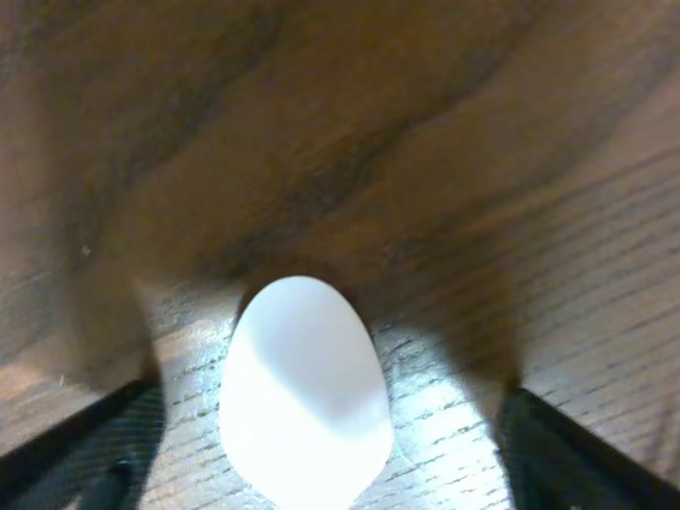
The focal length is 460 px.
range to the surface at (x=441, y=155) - 7.9 centimeters
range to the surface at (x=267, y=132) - 7.7 centimeters
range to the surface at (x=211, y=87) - 7.5 centimeters
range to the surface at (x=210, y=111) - 7.6 centimeters
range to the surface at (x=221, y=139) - 7.8 centimeters
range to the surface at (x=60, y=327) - 9.1 centimeters
